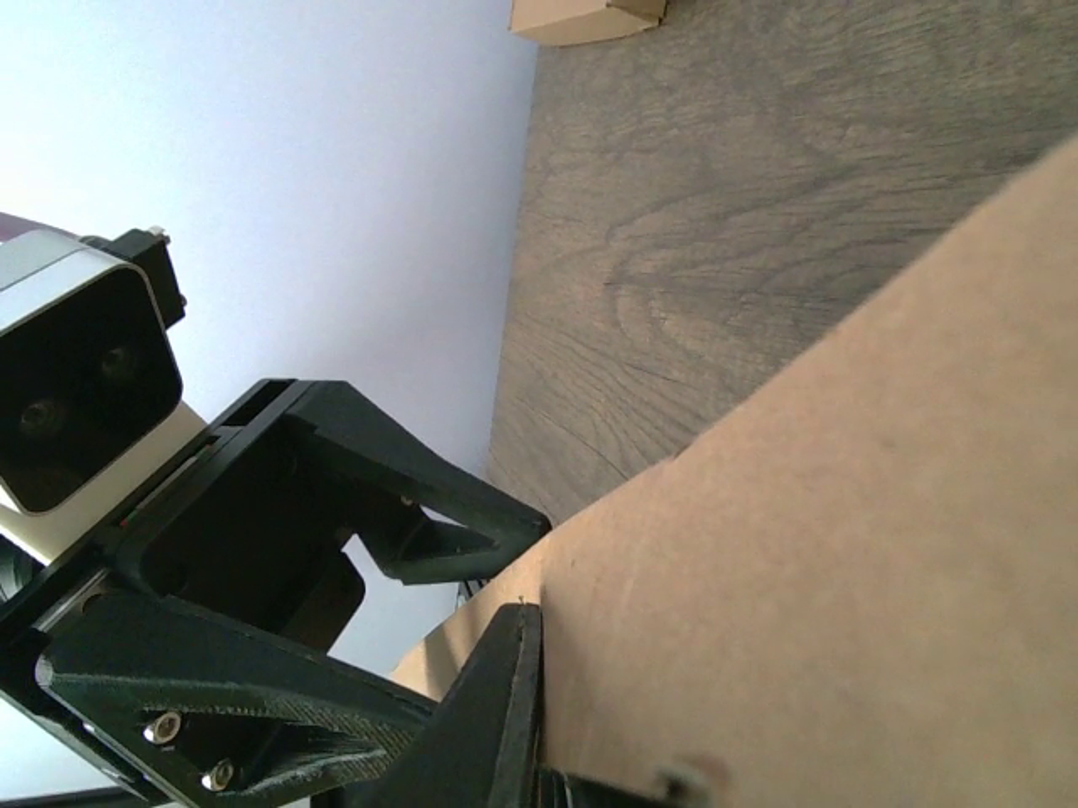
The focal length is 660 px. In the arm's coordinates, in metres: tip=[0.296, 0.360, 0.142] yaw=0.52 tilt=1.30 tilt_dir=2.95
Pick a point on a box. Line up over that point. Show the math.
Box: at (570, 26)
Spot straight below the gripper: right of the image
Offset right in the image ≈ -0.217 m
Offset up in the image ≈ 0.334 m
Image right, in the arm's axes = (cos(yaw), sin(yaw)) = (cos(0.52), sin(0.52)) = (0.868, 0.497)
Image up, in the arm's axes = (-sin(yaw), cos(yaw)) = (-0.497, 0.868)
Move = offset right × image right + offset up × image up = -0.217 × (0.868, 0.497) + 0.334 × (-0.497, 0.868) = (-0.354, 0.182) m
Goal = tip + move = (0.296, 0.360) + (-0.354, 0.182) = (-0.058, 0.542) m
Distance to move = √((-0.354)² + 0.182²) = 0.398 m
Lined up before moving (within 0.02 m)? 0.398 ≥ 0.02, so no
